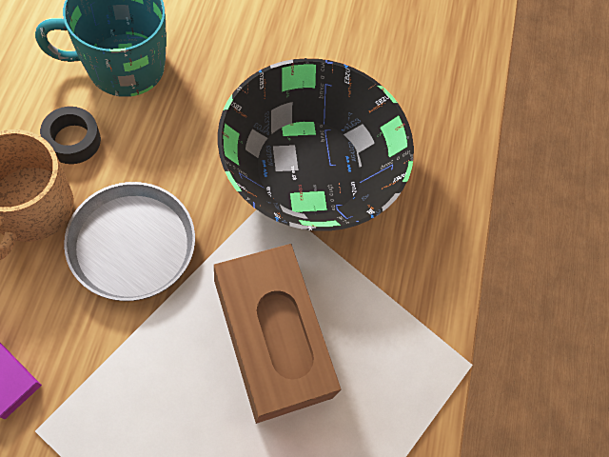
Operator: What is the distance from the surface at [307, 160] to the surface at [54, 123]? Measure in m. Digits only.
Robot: 0.229
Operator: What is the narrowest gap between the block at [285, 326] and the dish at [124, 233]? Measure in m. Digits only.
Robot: 0.024
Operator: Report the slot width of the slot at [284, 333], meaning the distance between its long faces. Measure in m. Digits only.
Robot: 0.032
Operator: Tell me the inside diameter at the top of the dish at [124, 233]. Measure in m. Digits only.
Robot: 0.103
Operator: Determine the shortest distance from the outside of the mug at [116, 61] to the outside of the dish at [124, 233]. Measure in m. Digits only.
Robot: 0.096
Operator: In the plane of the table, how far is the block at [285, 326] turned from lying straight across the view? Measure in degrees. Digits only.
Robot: 72
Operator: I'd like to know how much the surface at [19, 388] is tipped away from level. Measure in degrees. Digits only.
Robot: 1
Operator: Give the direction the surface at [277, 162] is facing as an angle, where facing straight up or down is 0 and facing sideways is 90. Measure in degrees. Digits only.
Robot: 0
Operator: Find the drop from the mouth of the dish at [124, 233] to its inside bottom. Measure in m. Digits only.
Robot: 0.013
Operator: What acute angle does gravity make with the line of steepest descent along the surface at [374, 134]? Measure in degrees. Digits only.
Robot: 34
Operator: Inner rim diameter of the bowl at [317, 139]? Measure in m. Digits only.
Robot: 0.162
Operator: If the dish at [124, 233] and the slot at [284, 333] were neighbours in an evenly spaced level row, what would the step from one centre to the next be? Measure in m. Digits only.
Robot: 0.153
